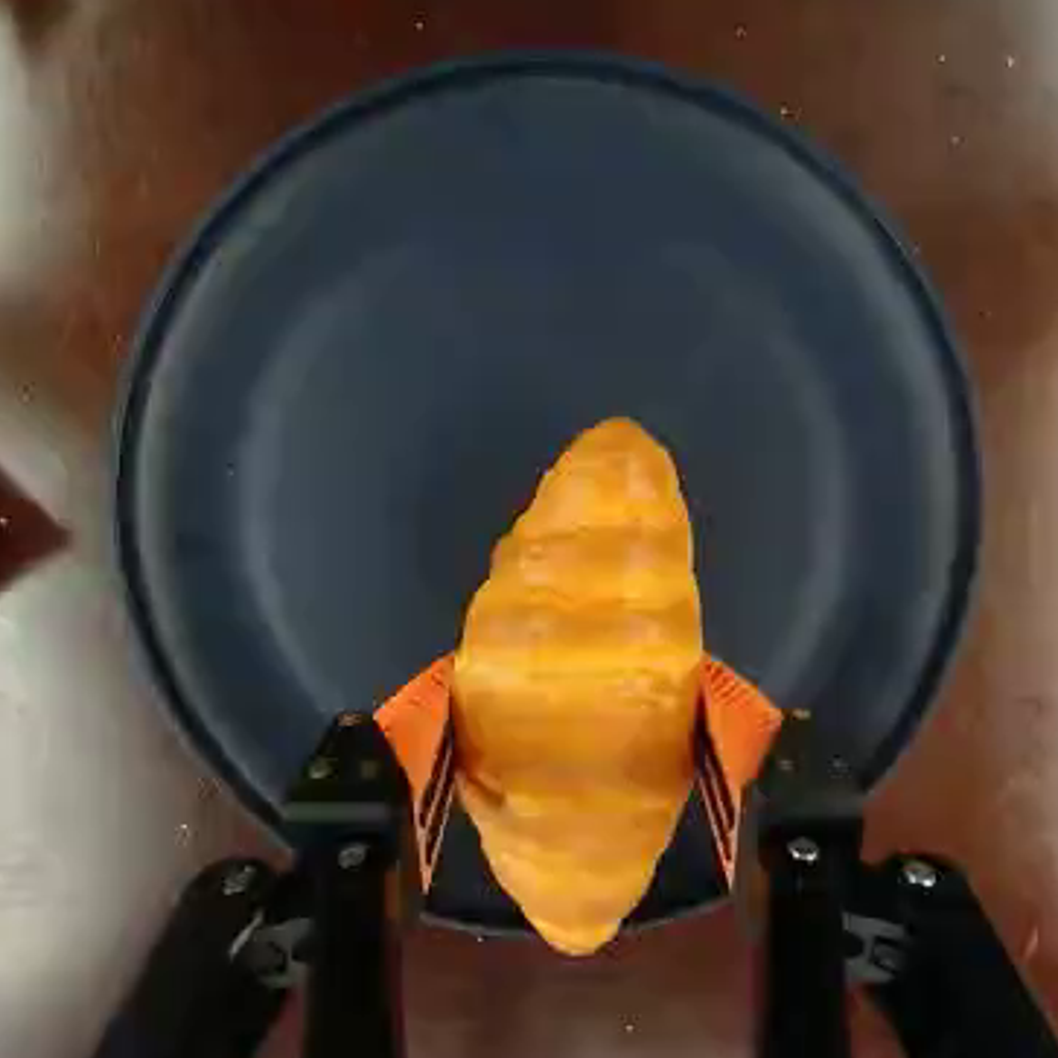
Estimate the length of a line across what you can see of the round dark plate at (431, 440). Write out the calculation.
Physical span ≈ 25.1 cm
Opposite edges: (117, 465), (968, 398)
Span in the image = sqrt((968 - 117)^2 + (465 - 398)^2) = 854 px
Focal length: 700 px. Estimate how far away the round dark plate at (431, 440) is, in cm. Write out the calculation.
Distance from the camera = focal length * physical span / span in the image = 700 * 25.1 / 854 = 20.6 cm
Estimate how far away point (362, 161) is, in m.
0.200
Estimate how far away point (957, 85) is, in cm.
20.0
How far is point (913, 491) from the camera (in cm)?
19.8
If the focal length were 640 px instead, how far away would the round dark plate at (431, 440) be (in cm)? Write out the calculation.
Distance from the camera = focal length * physical span / span in the image = 640 * 25.1 / 854 = 18.8 cm
